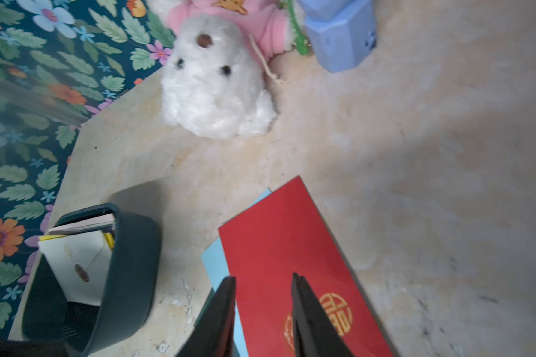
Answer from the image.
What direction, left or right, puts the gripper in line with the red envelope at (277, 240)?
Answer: I'm going with right.
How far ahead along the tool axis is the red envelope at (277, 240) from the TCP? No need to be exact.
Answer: 9 centimeters more.
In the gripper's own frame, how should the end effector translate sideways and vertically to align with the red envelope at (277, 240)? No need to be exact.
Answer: The gripper should go 2 centimeters to the right and 6 centimeters down.
